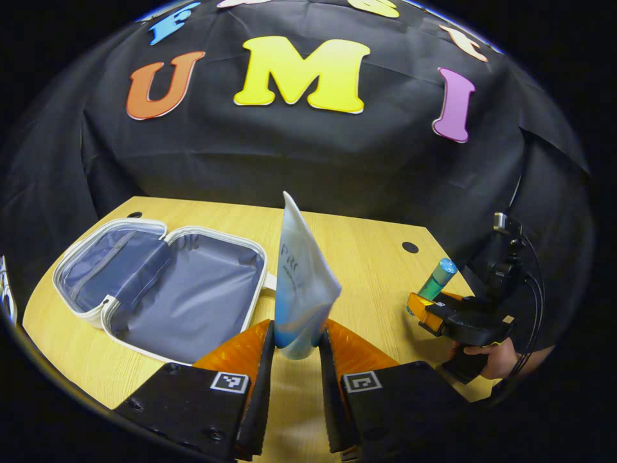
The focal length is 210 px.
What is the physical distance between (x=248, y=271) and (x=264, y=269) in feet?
0.247

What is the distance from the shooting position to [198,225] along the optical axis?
1.571 feet

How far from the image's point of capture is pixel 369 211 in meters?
0.615

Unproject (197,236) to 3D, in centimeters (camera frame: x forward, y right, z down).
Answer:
(35.8, -21.7, 1.0)

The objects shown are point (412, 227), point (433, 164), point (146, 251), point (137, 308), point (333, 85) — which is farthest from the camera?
point (412, 227)

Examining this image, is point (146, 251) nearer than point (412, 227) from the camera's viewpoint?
Yes

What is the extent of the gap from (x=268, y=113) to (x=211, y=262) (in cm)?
42.7

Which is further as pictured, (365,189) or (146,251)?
(365,189)

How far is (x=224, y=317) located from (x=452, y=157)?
2.416ft

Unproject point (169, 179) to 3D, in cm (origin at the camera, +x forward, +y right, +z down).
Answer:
(53.4, -44.9, -19.4)

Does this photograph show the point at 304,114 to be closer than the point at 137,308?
No

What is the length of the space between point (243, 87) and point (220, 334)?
614mm

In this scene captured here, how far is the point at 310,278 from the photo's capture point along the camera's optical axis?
8.7cm

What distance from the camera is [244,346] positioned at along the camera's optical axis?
0.094 metres

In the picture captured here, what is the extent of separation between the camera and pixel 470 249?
666mm

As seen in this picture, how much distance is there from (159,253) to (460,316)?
0.471 metres

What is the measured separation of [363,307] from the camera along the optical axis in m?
0.337

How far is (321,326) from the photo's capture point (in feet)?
0.335

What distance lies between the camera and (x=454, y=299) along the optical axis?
0.249 metres

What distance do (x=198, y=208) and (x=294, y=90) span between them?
0.468m

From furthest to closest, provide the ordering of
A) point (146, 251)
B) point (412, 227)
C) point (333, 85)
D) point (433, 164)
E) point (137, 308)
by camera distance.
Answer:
point (412, 227)
point (433, 164)
point (333, 85)
point (146, 251)
point (137, 308)

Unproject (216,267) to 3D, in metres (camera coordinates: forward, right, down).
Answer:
(0.351, -0.174, 0.078)

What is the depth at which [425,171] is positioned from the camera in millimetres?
518
